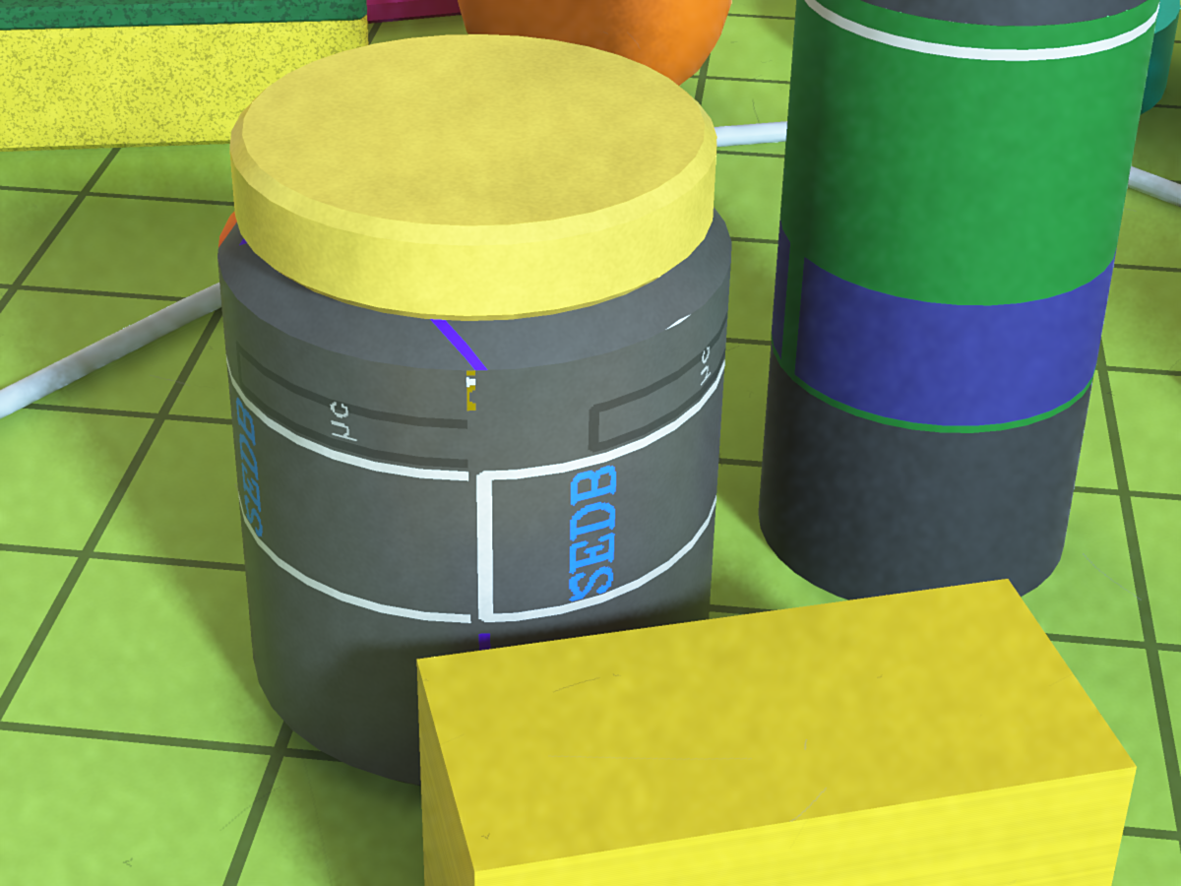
Operator: Give me the depth of point [566, 854]. (in m)
Robot: I'd estimate 0.265 metres.
Operator: Need depth of point [199, 95] from the camera. (in m)
Robot: 0.541 metres.
Operator: Of point [861, 106] and point [388, 364], which sits deeper in the scene?
Robot: Probably point [861, 106].
Operator: the depth at the jar seen at [466, 366] (m)?
Robot: Depth: 0.291 metres.
Operator: what is distance between point [803, 223] and point [807, 430]
(in m)
Robot: 0.040 metres
